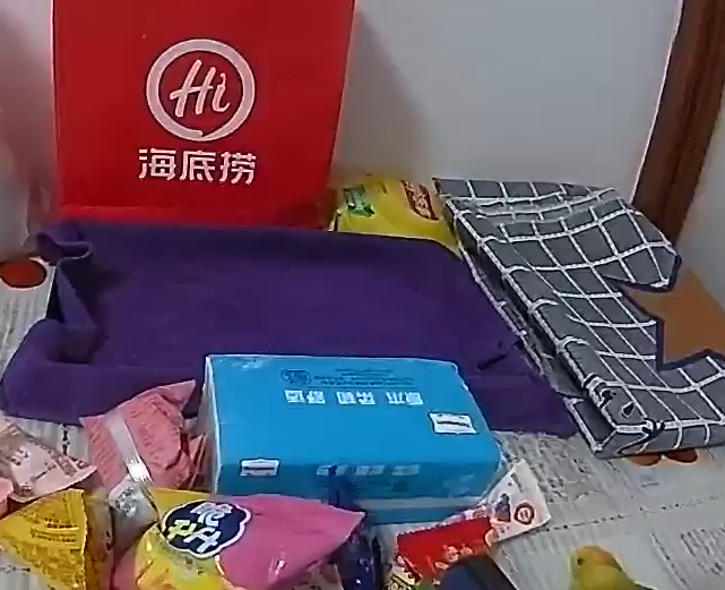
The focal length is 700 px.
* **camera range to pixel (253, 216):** 588 mm
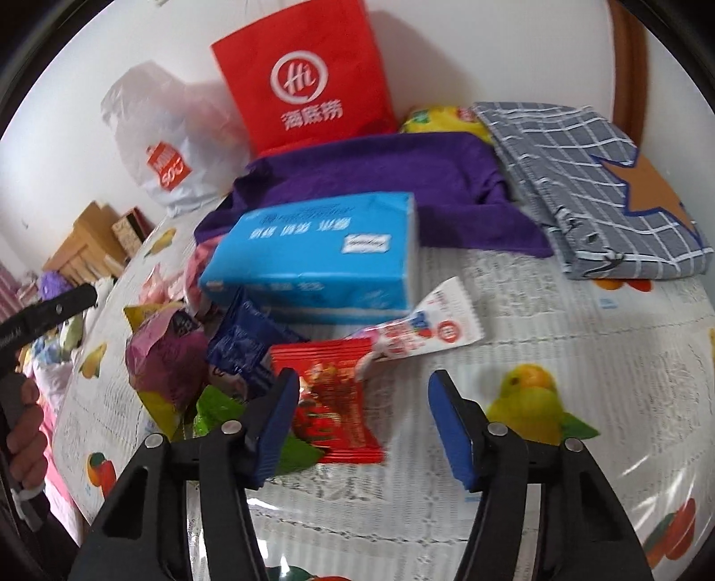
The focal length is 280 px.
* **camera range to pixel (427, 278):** 209 mm
